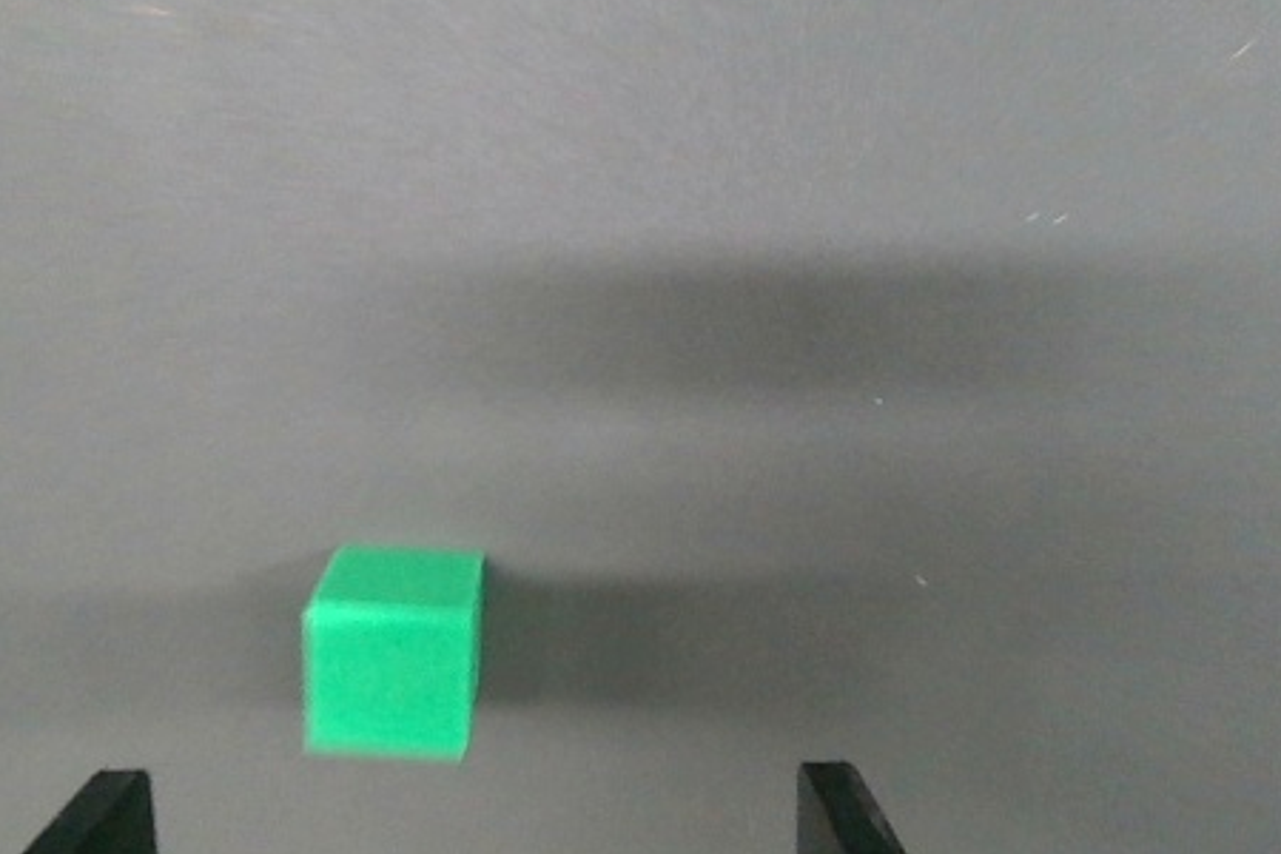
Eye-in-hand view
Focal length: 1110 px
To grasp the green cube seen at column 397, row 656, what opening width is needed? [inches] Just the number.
1.5
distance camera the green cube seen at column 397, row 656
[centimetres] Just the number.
23.2
